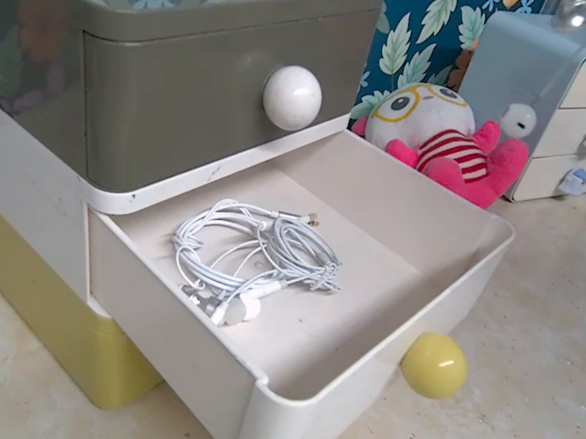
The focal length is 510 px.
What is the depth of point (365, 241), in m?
0.325
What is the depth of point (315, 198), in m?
0.348
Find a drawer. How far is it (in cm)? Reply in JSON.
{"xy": [568, 126], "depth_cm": 55.2}
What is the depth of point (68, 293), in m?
0.284
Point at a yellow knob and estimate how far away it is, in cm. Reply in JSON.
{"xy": [436, 368], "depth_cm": 22.6}
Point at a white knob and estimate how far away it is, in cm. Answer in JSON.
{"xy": [293, 90], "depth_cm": 24.2}
